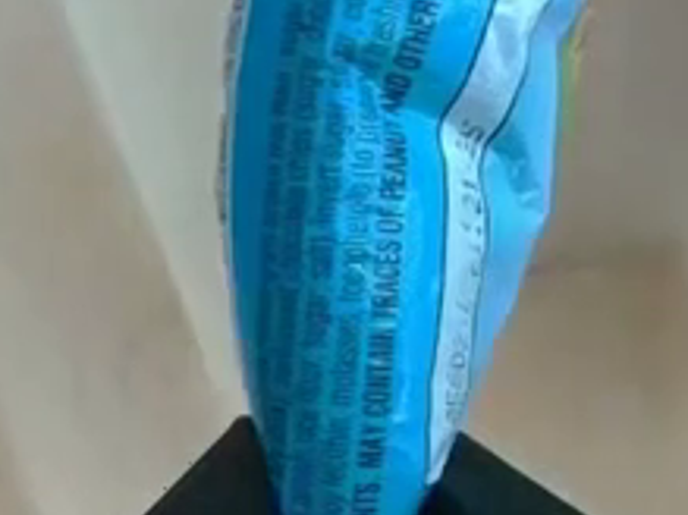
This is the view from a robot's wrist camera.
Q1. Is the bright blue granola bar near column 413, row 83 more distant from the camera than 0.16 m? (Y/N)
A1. N

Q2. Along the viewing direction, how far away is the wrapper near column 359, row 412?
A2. approx. 0.08 m

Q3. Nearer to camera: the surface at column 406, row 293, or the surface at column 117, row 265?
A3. the surface at column 406, row 293

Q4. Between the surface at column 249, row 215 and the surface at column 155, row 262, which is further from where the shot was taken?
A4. the surface at column 155, row 262

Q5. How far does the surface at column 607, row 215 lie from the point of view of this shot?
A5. approx. 0.19 m

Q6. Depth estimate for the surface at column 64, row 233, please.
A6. approx. 0.20 m

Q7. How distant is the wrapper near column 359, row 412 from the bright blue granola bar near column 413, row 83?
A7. approx. 0.03 m

